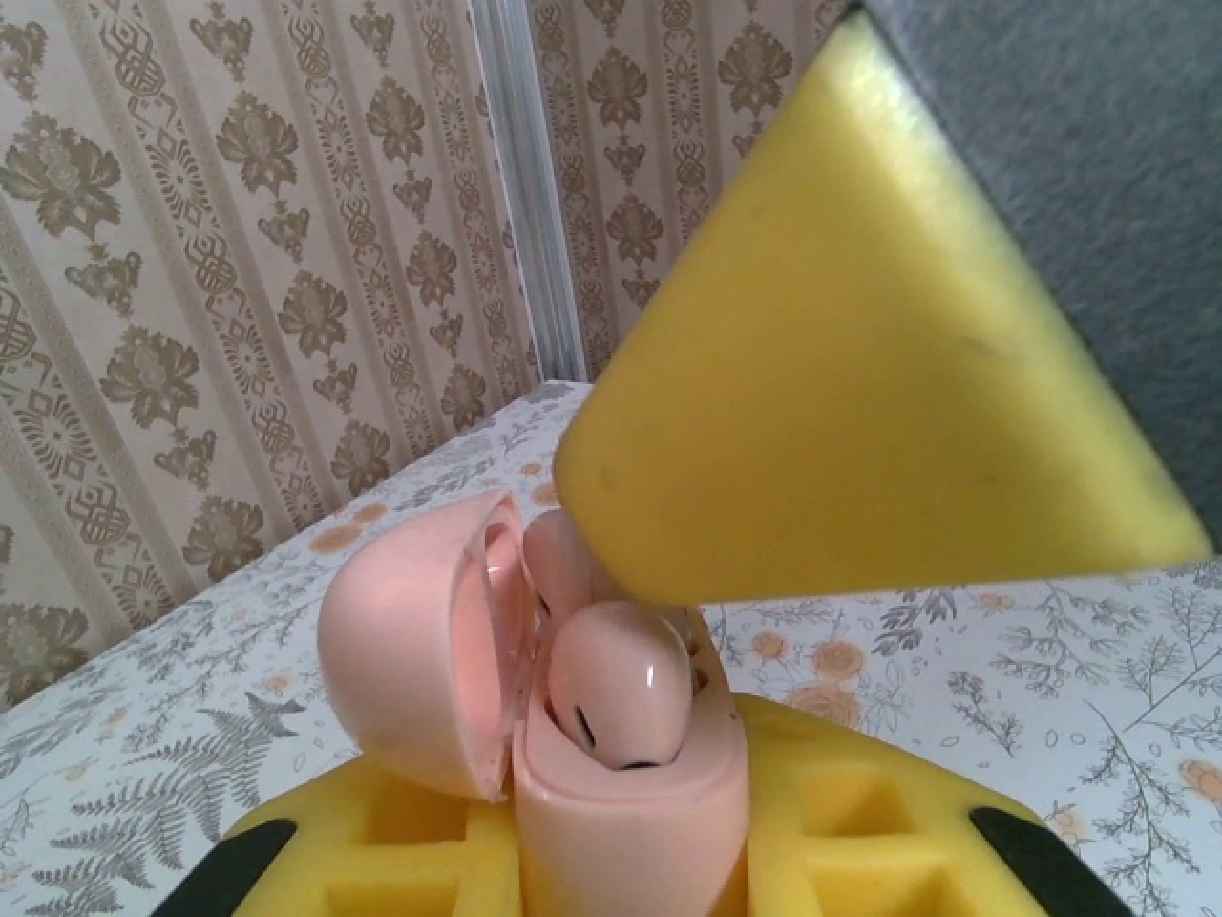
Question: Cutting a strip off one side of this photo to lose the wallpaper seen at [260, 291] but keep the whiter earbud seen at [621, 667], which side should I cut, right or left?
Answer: Left.

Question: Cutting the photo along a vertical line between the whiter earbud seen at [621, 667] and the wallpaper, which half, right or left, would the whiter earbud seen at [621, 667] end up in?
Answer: Right.

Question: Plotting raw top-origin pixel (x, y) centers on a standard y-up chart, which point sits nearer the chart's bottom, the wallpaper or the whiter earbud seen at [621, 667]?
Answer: The wallpaper.

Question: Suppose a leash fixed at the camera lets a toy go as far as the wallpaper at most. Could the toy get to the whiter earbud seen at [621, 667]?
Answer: Yes.

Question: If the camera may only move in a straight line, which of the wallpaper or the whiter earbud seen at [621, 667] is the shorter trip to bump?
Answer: The whiter earbud.

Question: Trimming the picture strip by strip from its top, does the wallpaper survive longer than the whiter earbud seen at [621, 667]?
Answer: No.

